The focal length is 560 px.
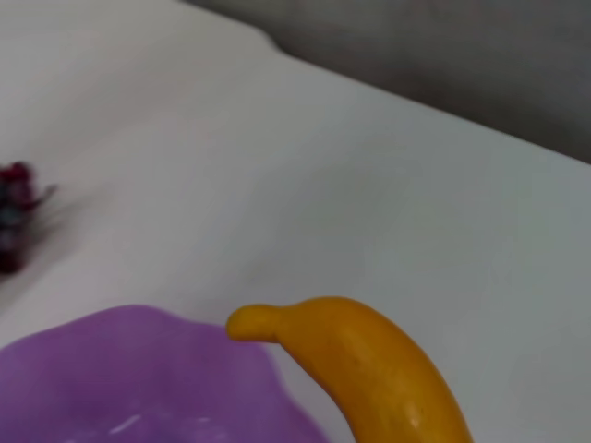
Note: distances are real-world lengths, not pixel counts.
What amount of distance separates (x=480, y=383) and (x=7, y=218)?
1.054 ft

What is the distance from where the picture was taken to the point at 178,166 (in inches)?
18.07

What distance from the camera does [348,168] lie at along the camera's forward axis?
1.493 ft

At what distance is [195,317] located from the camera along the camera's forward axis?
0.369 m

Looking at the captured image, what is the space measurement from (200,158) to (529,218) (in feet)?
0.860

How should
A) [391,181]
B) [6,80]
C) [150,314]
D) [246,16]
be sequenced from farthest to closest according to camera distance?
[246,16], [6,80], [391,181], [150,314]

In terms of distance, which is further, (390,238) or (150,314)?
(390,238)

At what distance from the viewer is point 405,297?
0.376m

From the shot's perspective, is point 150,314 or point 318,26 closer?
point 150,314

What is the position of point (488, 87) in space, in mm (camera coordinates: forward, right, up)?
(508, 168, 122)

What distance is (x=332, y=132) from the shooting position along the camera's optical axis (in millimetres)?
483

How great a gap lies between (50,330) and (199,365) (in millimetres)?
84

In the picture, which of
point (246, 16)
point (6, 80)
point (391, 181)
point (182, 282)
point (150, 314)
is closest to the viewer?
point (150, 314)

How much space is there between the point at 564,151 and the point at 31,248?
1.475ft

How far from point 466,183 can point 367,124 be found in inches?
4.04

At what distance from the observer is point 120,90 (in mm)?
524

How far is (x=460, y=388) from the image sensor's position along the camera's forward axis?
1.101 feet

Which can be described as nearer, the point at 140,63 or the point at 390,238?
the point at 390,238

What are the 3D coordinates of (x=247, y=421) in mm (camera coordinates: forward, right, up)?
(309, -29, -109)

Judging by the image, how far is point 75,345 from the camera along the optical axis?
31.8cm

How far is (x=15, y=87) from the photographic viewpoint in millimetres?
529

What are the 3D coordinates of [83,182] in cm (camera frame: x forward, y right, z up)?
(44.9, -17.4, 3.2)

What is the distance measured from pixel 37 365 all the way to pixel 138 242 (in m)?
0.120
